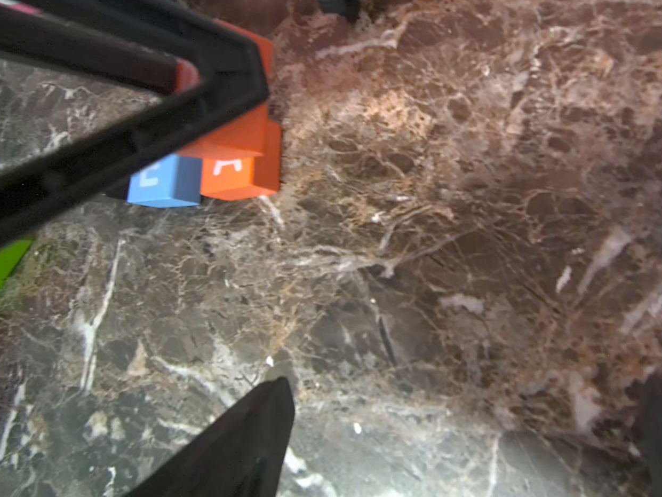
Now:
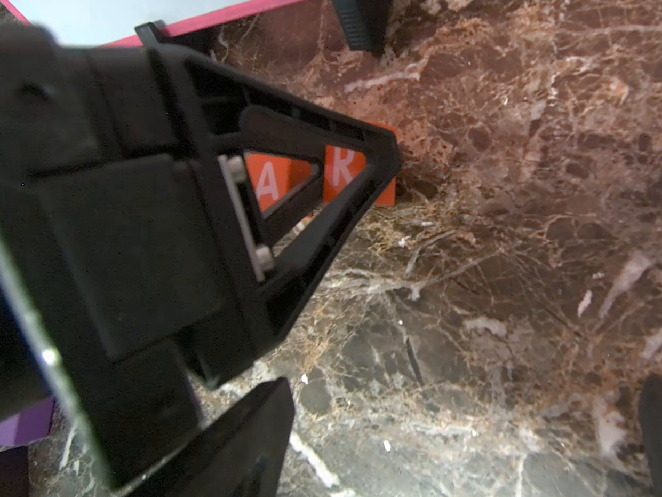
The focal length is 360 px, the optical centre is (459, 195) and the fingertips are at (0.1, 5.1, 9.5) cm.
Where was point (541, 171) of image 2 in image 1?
[522, 145]
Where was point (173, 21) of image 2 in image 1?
out of view
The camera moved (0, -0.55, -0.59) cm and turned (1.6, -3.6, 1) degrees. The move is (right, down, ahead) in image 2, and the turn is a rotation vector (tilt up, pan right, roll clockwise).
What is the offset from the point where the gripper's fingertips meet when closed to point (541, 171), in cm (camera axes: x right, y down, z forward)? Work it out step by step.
Match in image 1: (522, 145)
Lens distortion: small
Corrected for the turn = (522, 145) rotated by (-1.6, 3.6, -1) degrees = (545, 153)
Parallax in y = 153 - 171 = -18 px
Pixels from centre = 153 - 195 = -42 px
Depth = (focal length * move down - pixels from centre * move ahead) / parallax = (360 * (-0.55) - (-42) * (-0.59)) / (-18) = (-198 - 24.78) / (-18) = -222.78 / (-18) = 12.4 cm
Right of the camera = (x - centre x) * depth / focal length = (541 - 459) * 12.4 / 360 = 2.8 cm
Down from the camera = (y - centre y) * depth / focal length = (171 - 195) * 12.4 / 360 = -0.8 cm
From the fingertips = (right, down, depth) - fingertips = (2.8, -0.8, 12.4) - (0.1, 5.1, 9.5) = (2.7, -5.9, 2.9) cm
Would the fingertips close on that exact spot? no
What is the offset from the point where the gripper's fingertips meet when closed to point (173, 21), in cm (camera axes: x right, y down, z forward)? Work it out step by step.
Match in image 1: out of view, so can't triangulate
Estimated depth ≈ 20.0 cm
Right of the camera ≈ -16.0 cm
Down from the camera ≈ -9.0 cm
From the fingertips = (right, down, depth) - fingertips = (-16.0, -9.0, 20.0) - (0.1, 5.1, 9.5) = (-16.1, -14.1, 10.5) cm
Would the fingertips close on that exact spot? no
